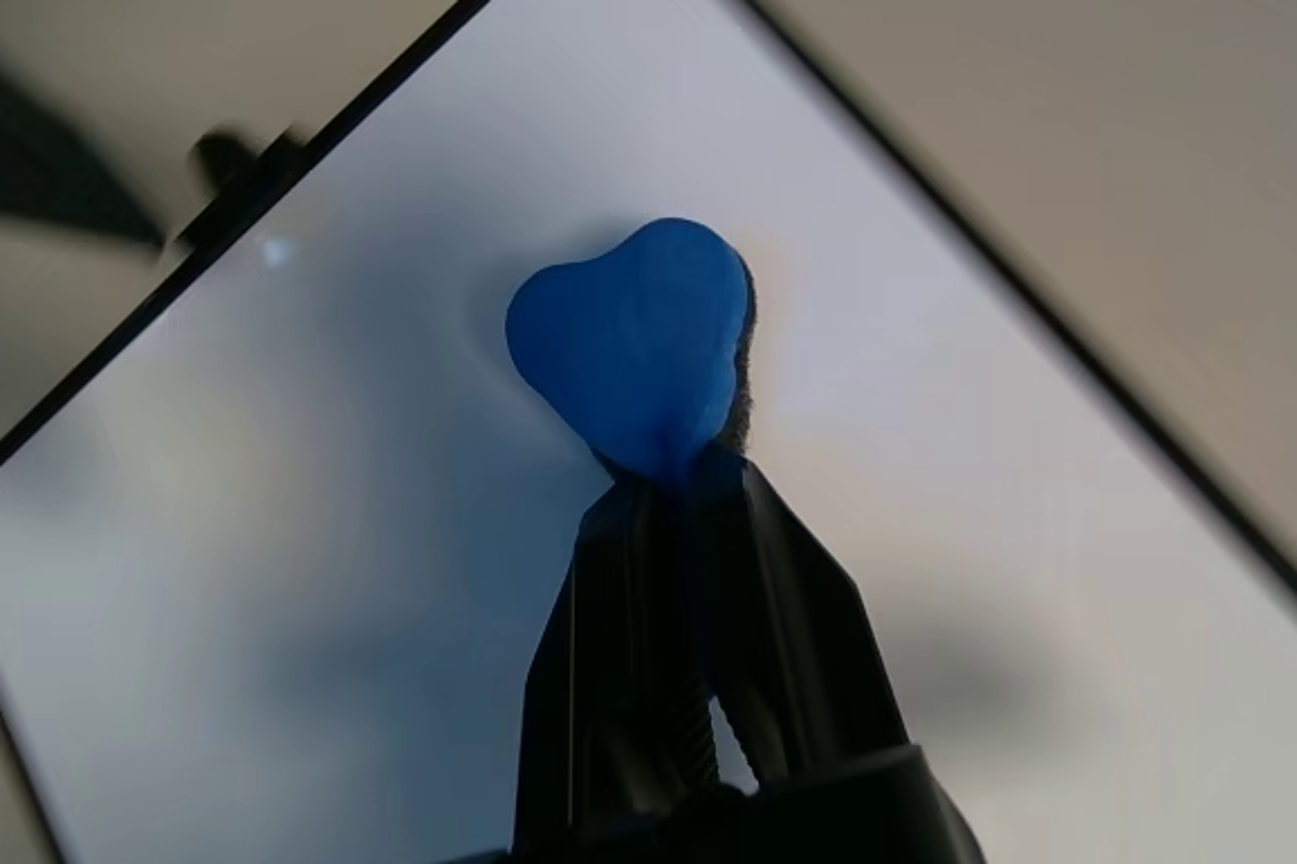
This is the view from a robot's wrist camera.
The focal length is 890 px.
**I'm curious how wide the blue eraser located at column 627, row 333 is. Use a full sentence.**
From the image, the width of the blue eraser located at column 627, row 333 is estimated at 0.037 m.

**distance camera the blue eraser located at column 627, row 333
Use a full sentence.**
The blue eraser located at column 627, row 333 has a depth from the camera of 0.138 m.

